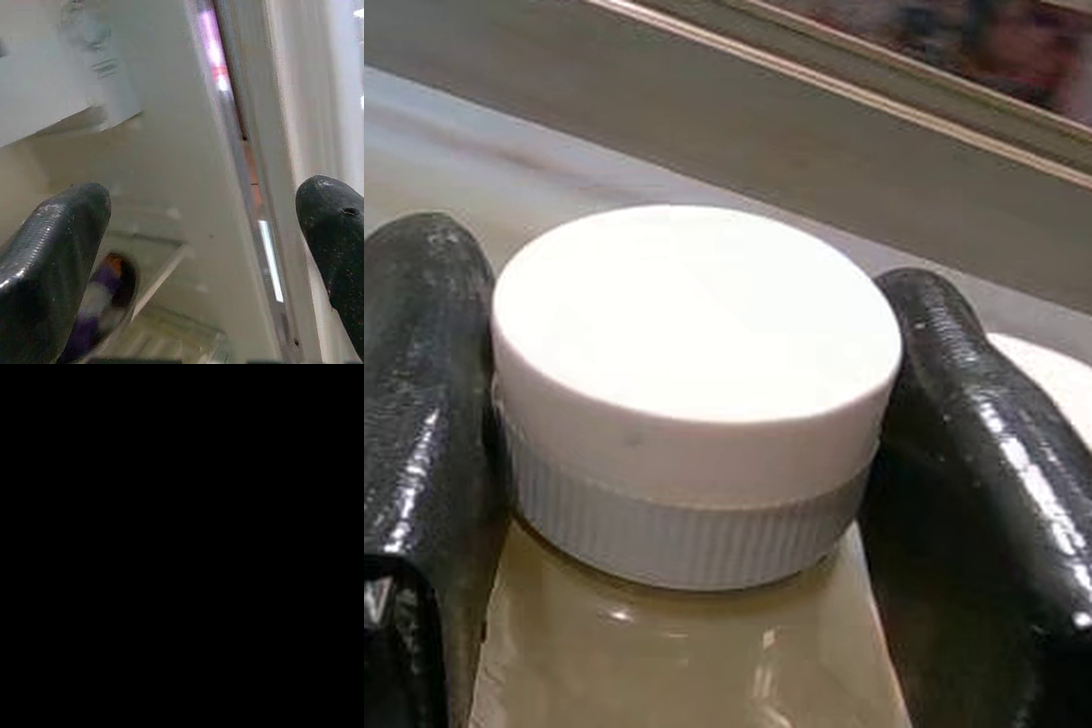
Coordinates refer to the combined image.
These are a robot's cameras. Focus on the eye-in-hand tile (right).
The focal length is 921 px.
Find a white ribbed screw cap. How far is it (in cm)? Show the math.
Location: (696, 366)
Opposite edges: (497, 397), (887, 397)
Size in pixels = 887 − 497 = 390 px
Real size ≈ 3.1 cm
Depth = focal length × real size ÷ size in pixels = 921 × 3.1 ÷ 390 = 7.3 cm
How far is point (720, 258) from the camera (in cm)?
8.4
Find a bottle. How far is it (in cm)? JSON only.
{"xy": [675, 662], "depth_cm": 7.8}
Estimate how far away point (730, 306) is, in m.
0.08
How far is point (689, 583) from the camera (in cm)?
7.5
